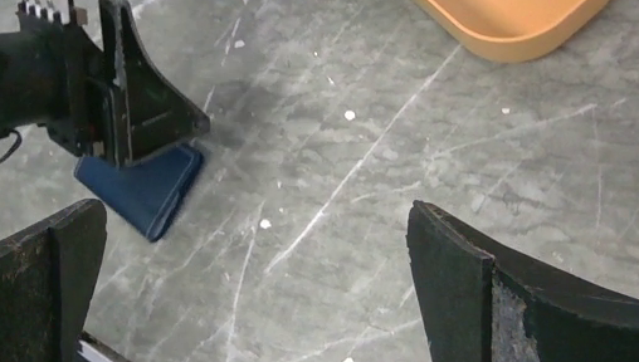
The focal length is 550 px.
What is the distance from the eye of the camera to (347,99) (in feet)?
1.222

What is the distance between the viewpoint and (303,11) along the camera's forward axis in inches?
15.66

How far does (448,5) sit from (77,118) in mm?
243

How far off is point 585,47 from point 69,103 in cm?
30.2

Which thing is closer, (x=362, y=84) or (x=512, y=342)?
(x=512, y=342)

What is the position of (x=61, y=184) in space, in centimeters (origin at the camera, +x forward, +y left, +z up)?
(46.7, 22.9, -0.3)

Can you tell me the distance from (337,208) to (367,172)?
1.20 inches

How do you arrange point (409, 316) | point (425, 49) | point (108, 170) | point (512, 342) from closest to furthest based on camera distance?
point (512, 342)
point (409, 316)
point (425, 49)
point (108, 170)

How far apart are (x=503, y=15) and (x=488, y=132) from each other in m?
0.073

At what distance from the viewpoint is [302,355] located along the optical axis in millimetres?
356

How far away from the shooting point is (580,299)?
8.1 cm

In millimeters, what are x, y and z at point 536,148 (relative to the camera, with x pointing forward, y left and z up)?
(322, -124, 19)

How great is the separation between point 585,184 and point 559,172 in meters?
0.014

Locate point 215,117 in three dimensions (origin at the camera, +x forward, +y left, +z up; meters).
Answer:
(0.413, 0.080, 0.049)

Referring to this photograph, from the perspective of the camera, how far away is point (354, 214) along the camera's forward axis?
358mm

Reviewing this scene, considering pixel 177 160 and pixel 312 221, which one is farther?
pixel 177 160

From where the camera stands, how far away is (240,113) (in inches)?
15.93

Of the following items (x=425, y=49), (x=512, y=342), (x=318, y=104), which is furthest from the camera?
(x=318, y=104)

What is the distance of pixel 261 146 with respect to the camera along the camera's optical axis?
393 mm

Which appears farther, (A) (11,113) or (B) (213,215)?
(B) (213,215)

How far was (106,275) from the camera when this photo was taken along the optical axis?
43.0 cm

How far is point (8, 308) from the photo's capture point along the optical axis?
0.093m

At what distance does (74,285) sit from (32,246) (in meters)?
0.024
